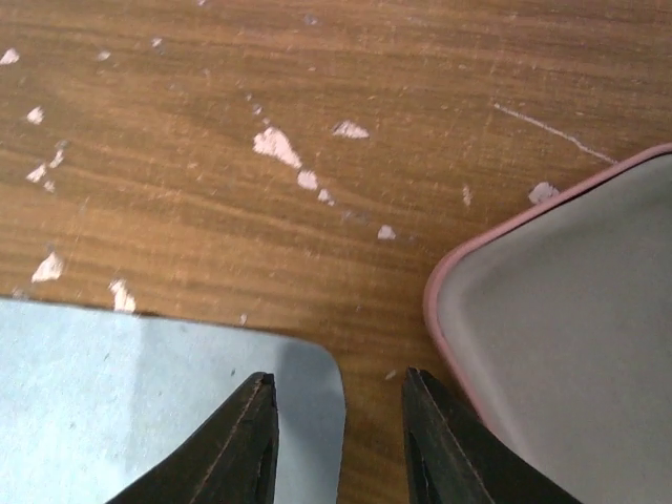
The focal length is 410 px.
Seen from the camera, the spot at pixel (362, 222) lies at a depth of 10.1 centimeters.
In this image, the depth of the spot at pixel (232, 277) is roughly 10.4 centimeters.
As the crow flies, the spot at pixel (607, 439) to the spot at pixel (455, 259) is 5.6 centimeters.
